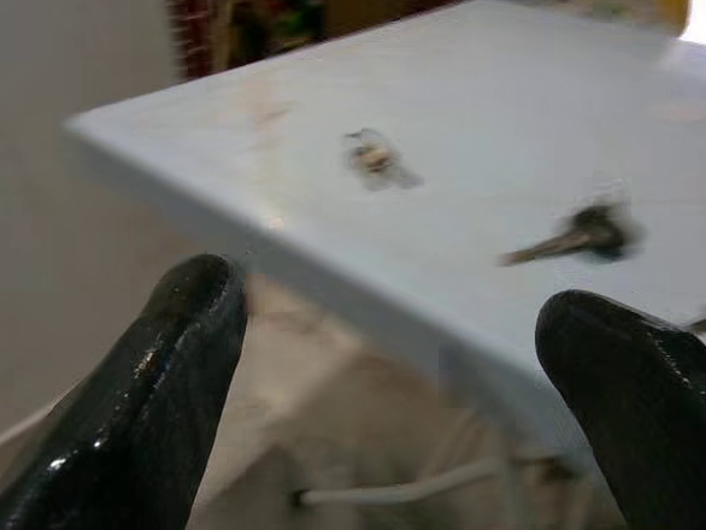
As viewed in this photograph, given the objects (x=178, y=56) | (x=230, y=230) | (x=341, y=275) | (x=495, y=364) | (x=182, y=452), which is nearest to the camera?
(x=182, y=452)

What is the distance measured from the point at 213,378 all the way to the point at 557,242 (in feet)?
0.822

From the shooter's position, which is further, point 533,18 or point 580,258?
point 533,18

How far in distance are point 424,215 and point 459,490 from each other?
29.89 inches

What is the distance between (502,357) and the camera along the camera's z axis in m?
0.225

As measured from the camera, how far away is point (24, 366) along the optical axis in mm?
874

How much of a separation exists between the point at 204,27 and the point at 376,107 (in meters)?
0.573

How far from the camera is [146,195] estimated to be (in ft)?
1.228

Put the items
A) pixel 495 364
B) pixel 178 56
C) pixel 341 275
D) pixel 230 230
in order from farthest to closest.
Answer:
pixel 178 56, pixel 230 230, pixel 341 275, pixel 495 364

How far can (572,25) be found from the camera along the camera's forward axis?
86.3 cm

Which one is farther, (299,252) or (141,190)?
(141,190)

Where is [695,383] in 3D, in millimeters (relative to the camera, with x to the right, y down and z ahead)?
(46, 16, 64)

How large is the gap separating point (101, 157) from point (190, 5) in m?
0.578

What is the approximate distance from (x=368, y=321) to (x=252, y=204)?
0.109 m

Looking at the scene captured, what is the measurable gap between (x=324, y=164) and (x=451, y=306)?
6.49 inches

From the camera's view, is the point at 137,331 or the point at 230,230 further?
the point at 230,230

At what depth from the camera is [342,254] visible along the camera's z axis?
0.278 meters

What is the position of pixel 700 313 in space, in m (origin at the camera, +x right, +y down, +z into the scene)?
(0.176, 0.025, 0.243)

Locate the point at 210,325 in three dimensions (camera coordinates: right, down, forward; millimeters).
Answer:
(-23, 10, 80)

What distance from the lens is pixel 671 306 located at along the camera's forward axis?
24.7cm

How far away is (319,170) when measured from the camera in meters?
0.353

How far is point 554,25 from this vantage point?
0.856 m

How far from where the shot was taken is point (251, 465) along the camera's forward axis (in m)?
0.938
